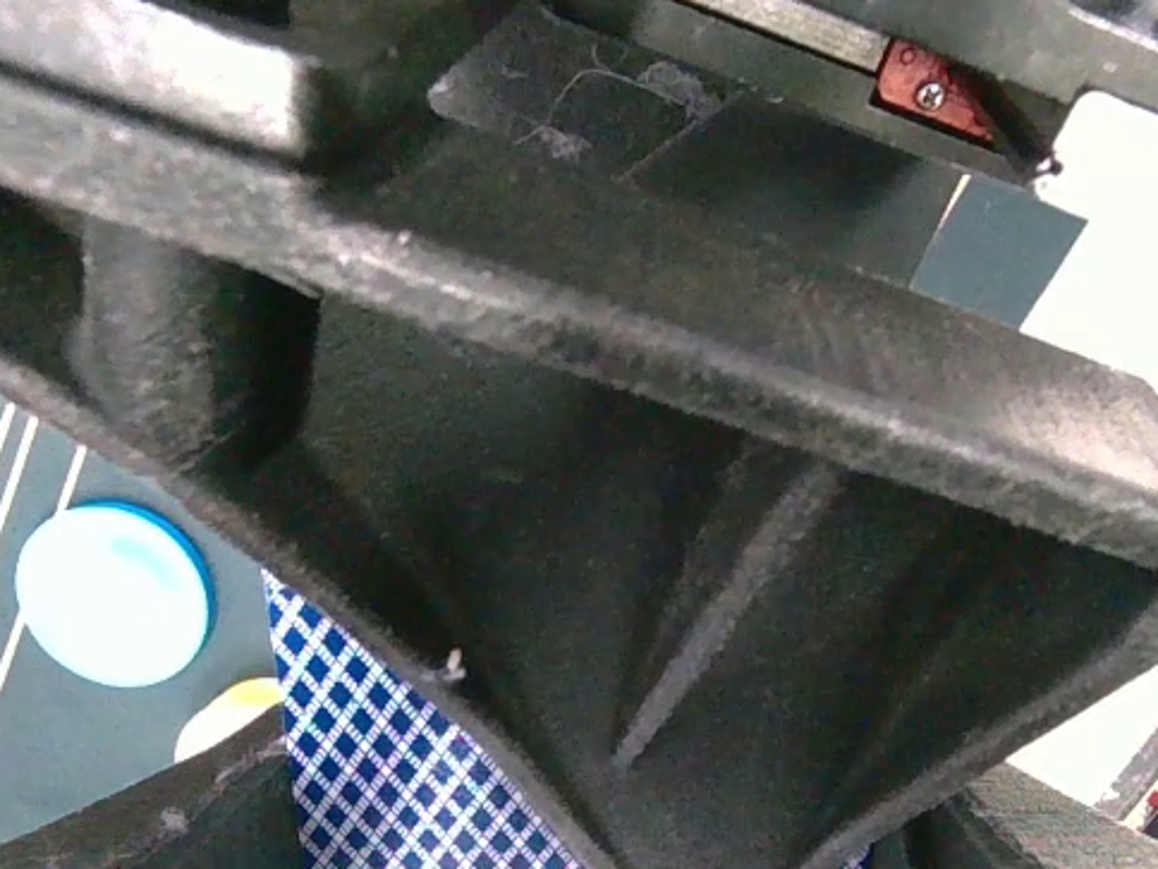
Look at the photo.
Please tell me the depth of the blue disc seen at 108,568 as seen from the camera.
It's 26.8cm away.
how wide the blue disc seen at 108,568 is?
I'd say 5.2cm.
